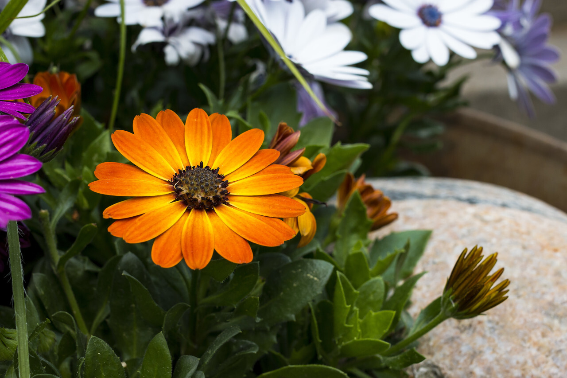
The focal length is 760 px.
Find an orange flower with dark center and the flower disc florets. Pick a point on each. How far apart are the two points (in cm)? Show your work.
Orange flower with dark center: pixel (198, 189), depth ≈ 19.8 cm
Flower disc florets: pixel (200, 187), depth ≈ 20.0 cm
Gap across the image ≈ 0.1 cm
Depth gap = 20.0 - 19.8 = 0.2 cm
Distance = sqrt(gap across the image^2 + depth gap^2) = sqrt(0.1^2 + 0.2^2) = 0.2 cm
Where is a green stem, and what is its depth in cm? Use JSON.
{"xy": [60, 271], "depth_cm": 24.1}
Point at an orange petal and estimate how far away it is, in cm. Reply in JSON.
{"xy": [130, 188], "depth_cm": 19.5}
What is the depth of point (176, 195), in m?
0.202
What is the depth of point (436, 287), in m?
0.288
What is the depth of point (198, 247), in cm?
18.6
